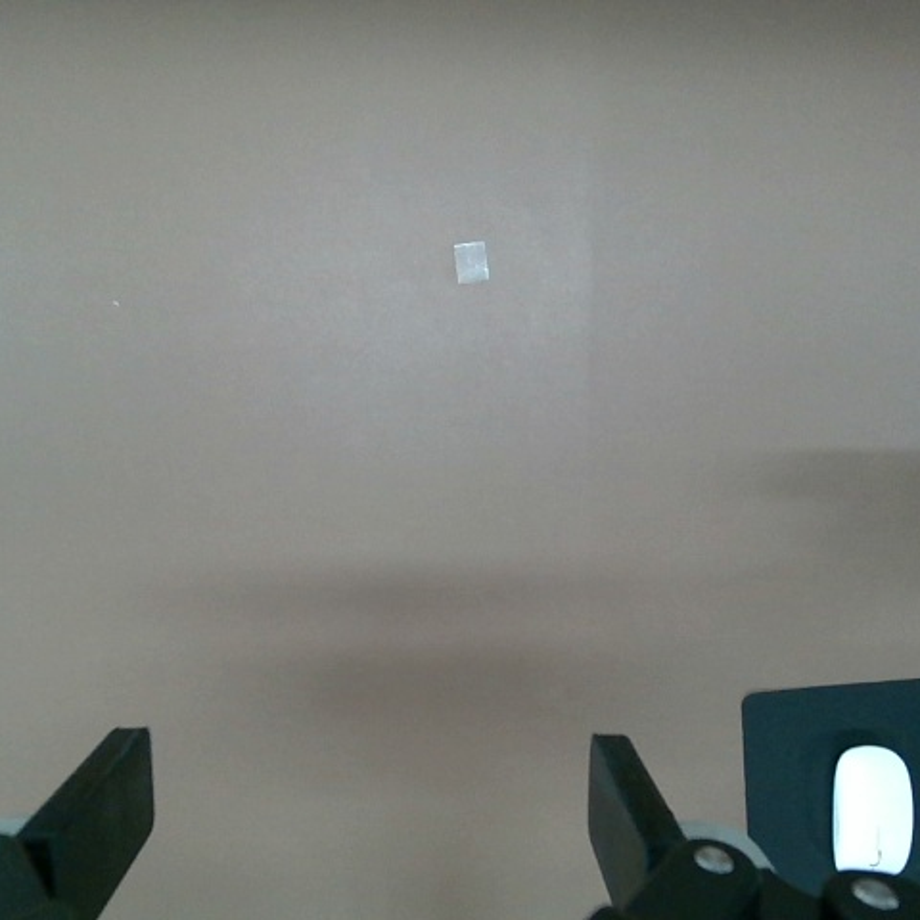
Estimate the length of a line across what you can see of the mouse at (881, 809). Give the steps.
Real span ≈ 6.0 cm
Endpoints: (834, 809), (913, 809)
Span in the image = 913 − 834 = 79 px
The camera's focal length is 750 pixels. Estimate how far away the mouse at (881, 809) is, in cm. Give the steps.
Depth = focal length × real span / span in the image = 750 × 6.0 / 79 = 57.0 cm
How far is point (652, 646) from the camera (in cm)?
58.9
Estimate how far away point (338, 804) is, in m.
0.607
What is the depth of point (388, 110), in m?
0.557
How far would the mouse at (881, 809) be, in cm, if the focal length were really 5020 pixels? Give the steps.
Depth = focal length × real span / span in the image = 5020 × 6.0 / 79 = 381.3 cm
